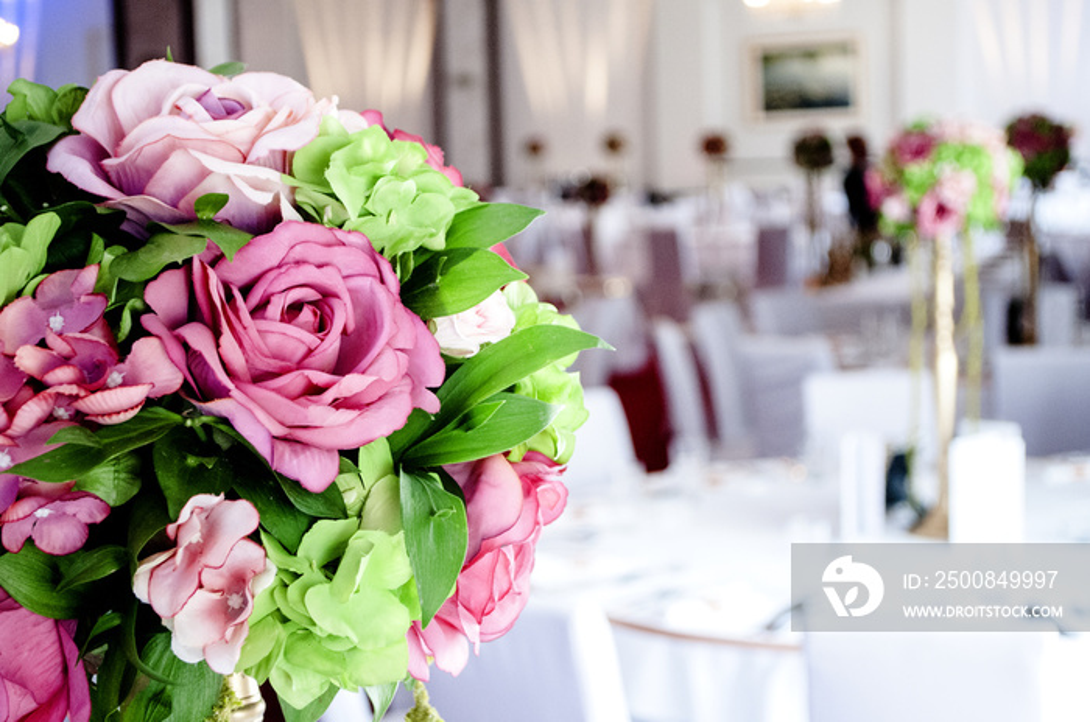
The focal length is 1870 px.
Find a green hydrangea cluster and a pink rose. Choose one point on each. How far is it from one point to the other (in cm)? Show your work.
Green hydrangea cluster: pixel (338, 595), depth ≈ 68.0 cm
Pink rose: pixel (299, 344), depth ≈ 67.1 cm
Difference in the image plane ≈ 9.2 cm
Depth difference = 68.0 - 67.1 = 0.9 cm
Distance = √(difference in the image plane² + depth difference²) = √(9.2² + 0.9²) = 9.2 cm
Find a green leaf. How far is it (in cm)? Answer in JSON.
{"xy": [495, 375], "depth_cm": 73.3}
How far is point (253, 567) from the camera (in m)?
0.68
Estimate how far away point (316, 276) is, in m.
0.68
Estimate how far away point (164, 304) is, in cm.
67.9
